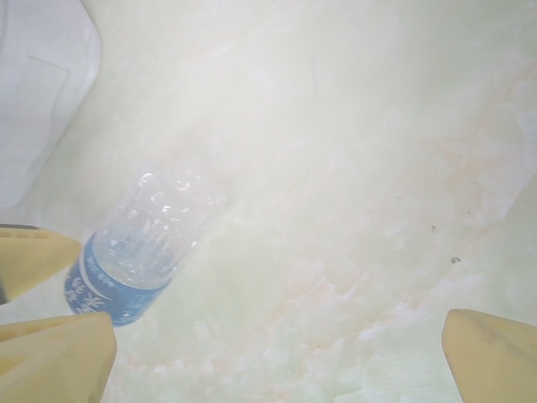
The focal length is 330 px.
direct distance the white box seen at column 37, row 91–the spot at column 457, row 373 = 36 centimetres
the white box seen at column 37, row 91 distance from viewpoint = 29 centimetres
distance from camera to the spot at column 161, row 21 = 28 centimetres
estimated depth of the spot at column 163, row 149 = 27 centimetres
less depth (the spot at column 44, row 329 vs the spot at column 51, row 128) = the spot at column 44, row 329
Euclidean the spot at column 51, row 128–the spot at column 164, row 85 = 14 centimetres
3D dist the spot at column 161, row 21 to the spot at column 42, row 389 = 29 centimetres
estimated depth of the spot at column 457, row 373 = 9 centimetres
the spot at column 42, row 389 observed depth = 7 centimetres
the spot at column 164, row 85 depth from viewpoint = 28 centimetres
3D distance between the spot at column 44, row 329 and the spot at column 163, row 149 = 21 centimetres
